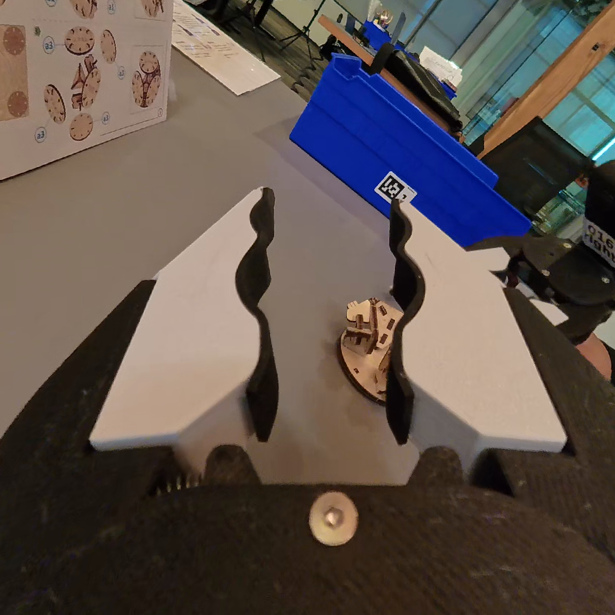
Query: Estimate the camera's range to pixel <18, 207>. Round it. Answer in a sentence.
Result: The estimated depth of pixel <18, 207> from the camera is 18 cm.
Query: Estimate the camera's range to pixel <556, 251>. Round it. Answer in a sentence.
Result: The estimated depth of pixel <556, 251> from the camera is 31 cm.
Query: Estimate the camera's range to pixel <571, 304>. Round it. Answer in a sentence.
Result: The estimated depth of pixel <571, 304> from the camera is 28 cm.
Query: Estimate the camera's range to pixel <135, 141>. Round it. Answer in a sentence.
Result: The estimated depth of pixel <135, 141> from the camera is 26 cm.
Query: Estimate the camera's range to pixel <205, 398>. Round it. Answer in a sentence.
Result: The estimated depth of pixel <205, 398> from the camera is 7 cm.
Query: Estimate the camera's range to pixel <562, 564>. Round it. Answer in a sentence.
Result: The estimated depth of pixel <562, 564> from the camera is 5 cm.
